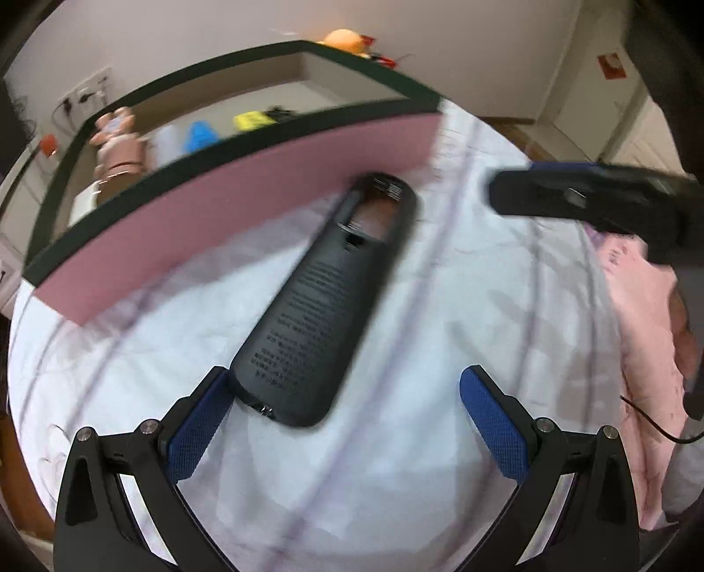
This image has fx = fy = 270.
Operator: Would you say the black remote near 317,308 sits under 0.07 metres away from the camera?
Robot: No.
Operator: What is the direct line distance between the surface at 395,291 and the surface at 317,357? Round it.
Robot: 0.05 metres.
Operator: Report the point-to-point distance between the surface at 434,336 and the black remote near 317,308. Round it.
Robot: 0.06 metres.
